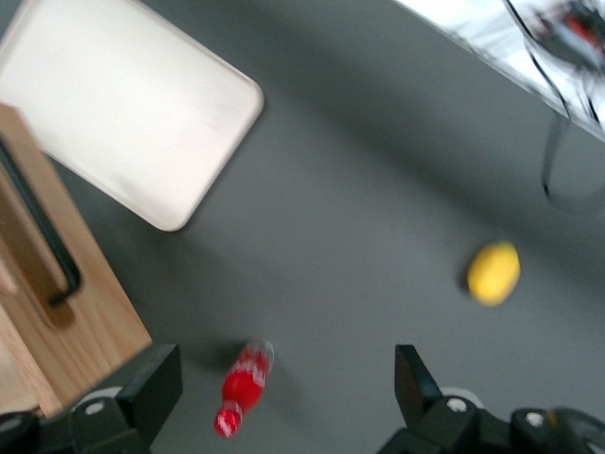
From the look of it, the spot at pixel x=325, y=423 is 590 mm from the camera.
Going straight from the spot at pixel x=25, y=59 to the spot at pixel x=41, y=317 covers 510 mm.
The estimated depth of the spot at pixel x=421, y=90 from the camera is 548 mm.
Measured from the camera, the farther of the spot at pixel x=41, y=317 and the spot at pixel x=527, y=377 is the spot at pixel x=527, y=377.
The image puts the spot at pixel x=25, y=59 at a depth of 568 mm.
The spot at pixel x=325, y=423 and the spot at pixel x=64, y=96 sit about 670 mm from each other.
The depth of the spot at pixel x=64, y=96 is 572 mm.
